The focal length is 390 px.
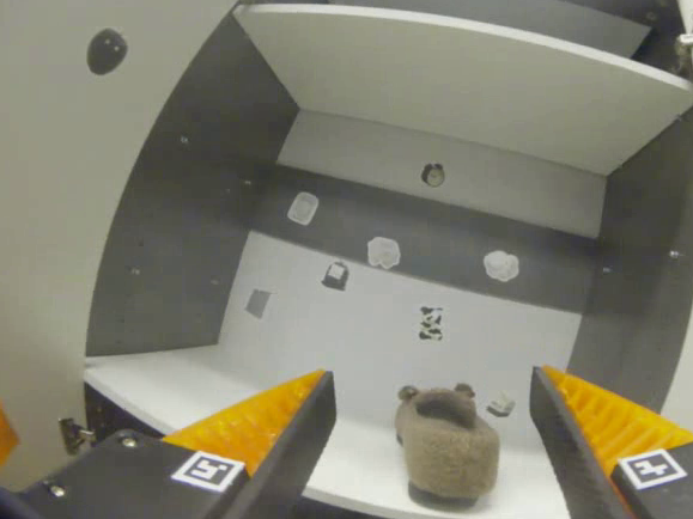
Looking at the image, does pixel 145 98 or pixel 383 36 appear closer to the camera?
pixel 145 98

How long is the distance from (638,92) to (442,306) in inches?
14.61

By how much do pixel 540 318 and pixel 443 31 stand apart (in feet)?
1.326

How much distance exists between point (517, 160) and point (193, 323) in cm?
51.9

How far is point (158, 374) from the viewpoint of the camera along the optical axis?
377mm

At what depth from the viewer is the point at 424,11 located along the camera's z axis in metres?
0.432

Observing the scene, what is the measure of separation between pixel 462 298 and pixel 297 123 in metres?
0.387

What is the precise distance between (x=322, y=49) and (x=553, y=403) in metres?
0.436

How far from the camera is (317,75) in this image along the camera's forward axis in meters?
0.443

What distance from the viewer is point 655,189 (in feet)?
0.949

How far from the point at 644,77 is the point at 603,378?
1.132 ft

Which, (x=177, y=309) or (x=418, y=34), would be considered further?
(x=177, y=309)

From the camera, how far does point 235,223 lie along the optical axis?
0.521 m

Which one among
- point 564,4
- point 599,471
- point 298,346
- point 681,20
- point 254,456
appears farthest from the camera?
point 298,346

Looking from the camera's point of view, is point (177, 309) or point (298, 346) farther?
point (298, 346)

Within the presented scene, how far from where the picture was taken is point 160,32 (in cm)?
25.2

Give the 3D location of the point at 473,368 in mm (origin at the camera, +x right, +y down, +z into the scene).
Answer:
(157, 166, 463)

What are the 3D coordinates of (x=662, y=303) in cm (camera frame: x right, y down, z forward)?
(25.5, 5.1, 23.7)

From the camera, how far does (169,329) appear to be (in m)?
0.449

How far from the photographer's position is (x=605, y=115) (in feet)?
1.028

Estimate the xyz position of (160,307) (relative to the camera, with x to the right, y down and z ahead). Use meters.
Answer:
(-0.226, 0.070, 0.423)

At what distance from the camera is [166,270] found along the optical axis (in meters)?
0.416

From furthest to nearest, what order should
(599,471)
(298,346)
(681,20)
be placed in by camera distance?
(298,346), (681,20), (599,471)
